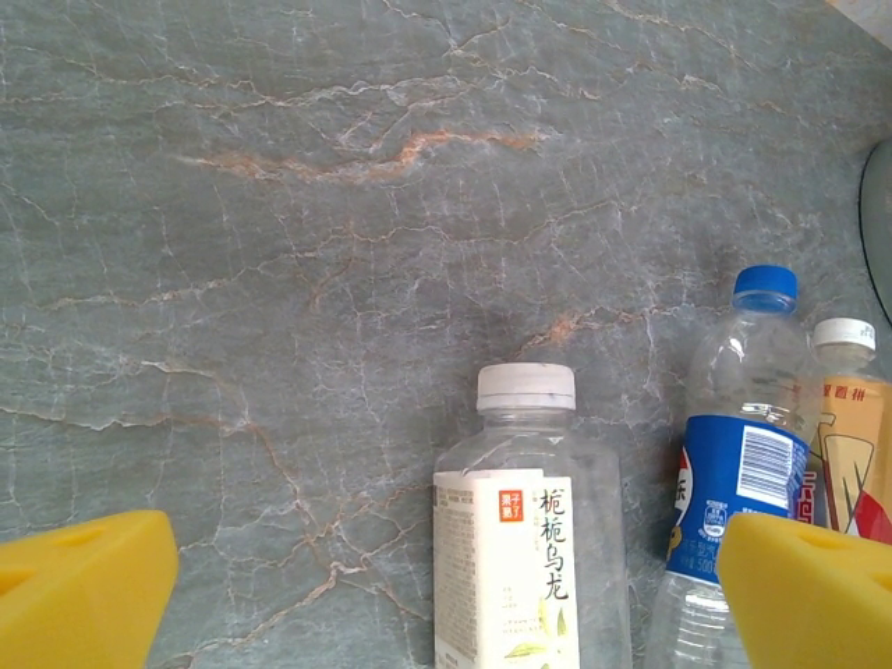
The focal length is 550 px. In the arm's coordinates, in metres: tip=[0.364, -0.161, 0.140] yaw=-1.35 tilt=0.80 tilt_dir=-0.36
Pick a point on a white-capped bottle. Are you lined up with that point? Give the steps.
White-capped bottle: pixel (531, 595)
Spot straight below the gripper: (282, 487)
Error right in the image ≈ 0.075 m
Error up in the image ≈ -0.036 m
Image right, in the arm's axes = (cos(yaw), sin(yaw)) = (cos(-1.35), sin(-1.35)) = (0.219, -0.976)
Image up, in the arm's axes = (-sin(yaw), cos(yaw)) = (0.976, 0.219)
Move = error right * image right + error up * image up = 0.075 * (0.219, -0.976) + (-0.036) * (0.976, 0.219) = (-0.019, -0.081) m
Goal = tip + move = (0.364, -0.161) + (-0.019, -0.081) = (0.345, -0.242) m
Distance to move = sqrt((-0.019)^2 + (-0.081)^2) = 0.083 m
Lined up (within 0.02 m)? 0.083 >= 0.02, so no
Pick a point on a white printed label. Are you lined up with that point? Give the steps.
White printed label: pixel (503, 523)
Spot straight below the gripper: (282, 487)
Error right in the image ≈ 0.066 m
Error up in the image ≈ -0.012 m
Image right, in the arm's axes = (cos(yaw), sin(yaw)) = (cos(-1.35), sin(-1.35)) = (0.219, -0.976)
Image up, in the arm's axes = (-sin(yaw), cos(yaw)) = (0.976, 0.219)
Move = error right * image right + error up * image up = 0.066 * (0.219, -0.976) + (-0.012) * (0.976, 0.219) = (0.003, -0.067) m
Goal = tip + move = (0.364, -0.161) + (0.003, -0.067) = (0.367, -0.228) m
Distance to move = sqrt(0.003^2 + (-0.067)^2) = 0.067 m
Lined up (within 0.02 m)? 0.067 >= 0.02, so no
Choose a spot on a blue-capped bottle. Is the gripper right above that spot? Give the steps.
Blue-capped bottle: pixel (754, 377)
Spot straight below the gripper: (282, 487)
Error right in the image ≈ 0.213 m
Error up in the image ≈ 0.045 m
Image right, in the arm's axes = (cos(yaw), sin(yaw)) = (cos(-1.35), sin(-1.35)) = (0.219, -0.976)
Image up, in the arm's axes = (-sin(yaw), cos(yaw)) = (0.976, 0.219)
Move = error right * image right + error up * image up = 0.213 * (0.219, -0.976) + 0.045 * (0.976, 0.219) = (0.091, -0.198) m
Goal = tip + move = (0.364, -0.161) + (0.091, -0.198) = (0.455, -0.359) m
Distance to move = sqrt(0.091^2 + (-0.198)^2) = 0.218 m
Lined up (within 0.02 m)? 0.218 >= 0.02, so no
